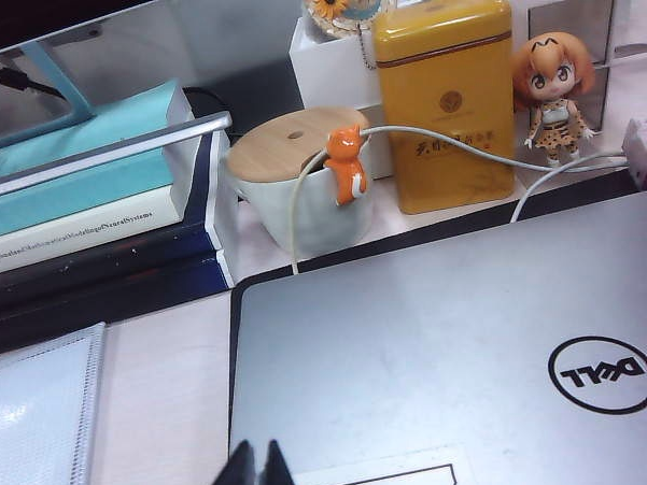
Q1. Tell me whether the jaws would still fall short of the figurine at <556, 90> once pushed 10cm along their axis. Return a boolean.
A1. true

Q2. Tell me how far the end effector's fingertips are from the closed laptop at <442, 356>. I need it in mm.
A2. 152mm

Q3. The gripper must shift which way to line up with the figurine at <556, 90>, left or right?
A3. right

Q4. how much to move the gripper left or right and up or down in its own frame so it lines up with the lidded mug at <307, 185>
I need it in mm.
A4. 3mm to the right and 42mm down

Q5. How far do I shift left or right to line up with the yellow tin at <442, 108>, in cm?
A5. 9.2cm to the right

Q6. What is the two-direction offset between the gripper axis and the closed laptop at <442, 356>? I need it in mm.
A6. 69mm to the right and 78mm down

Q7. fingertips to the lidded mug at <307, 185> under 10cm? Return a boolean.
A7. false

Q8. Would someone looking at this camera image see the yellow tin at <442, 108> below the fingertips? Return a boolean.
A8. false

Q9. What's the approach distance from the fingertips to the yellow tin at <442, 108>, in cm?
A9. 26.6cm

